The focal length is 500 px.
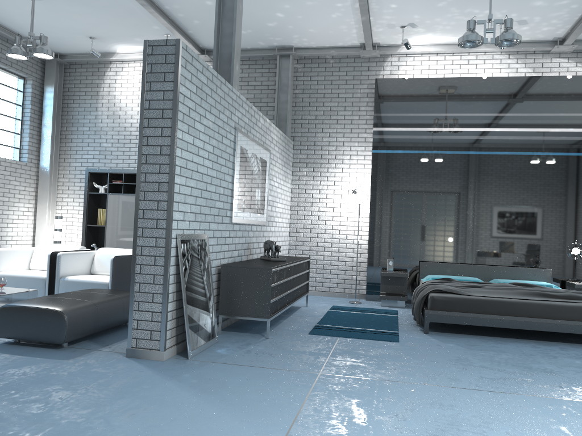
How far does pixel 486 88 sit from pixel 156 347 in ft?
20.4

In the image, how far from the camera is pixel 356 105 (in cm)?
815

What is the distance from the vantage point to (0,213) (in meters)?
8.22

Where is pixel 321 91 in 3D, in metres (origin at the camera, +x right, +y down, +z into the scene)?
(0.51, -2.07, 8.27)

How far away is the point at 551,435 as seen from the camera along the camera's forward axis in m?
2.74

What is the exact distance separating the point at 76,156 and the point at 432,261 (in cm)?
646

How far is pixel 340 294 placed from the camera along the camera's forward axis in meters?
8.09

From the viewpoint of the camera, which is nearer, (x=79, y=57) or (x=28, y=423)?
(x=28, y=423)

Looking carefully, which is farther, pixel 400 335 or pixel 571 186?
pixel 571 186

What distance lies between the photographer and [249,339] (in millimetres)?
4762

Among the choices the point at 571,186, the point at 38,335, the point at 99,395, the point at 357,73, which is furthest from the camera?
the point at 357,73

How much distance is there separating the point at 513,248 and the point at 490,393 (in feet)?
14.9

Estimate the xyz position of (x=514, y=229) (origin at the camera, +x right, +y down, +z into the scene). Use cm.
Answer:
(331, 17, 746)

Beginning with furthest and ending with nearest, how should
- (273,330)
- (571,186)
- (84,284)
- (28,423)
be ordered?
(571,186)
(84,284)
(273,330)
(28,423)

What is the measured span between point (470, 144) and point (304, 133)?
8.52ft

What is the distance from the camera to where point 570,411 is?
3149 mm

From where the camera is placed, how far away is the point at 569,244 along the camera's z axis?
7.30 meters

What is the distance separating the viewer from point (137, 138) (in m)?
8.90

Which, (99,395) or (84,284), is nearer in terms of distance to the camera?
(99,395)

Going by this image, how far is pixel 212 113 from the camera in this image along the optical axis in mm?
4669

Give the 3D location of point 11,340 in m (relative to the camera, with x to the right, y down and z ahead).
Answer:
(-2.37, 1.04, 4.27)

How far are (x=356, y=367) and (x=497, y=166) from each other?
484 cm

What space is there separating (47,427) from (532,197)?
22.9ft
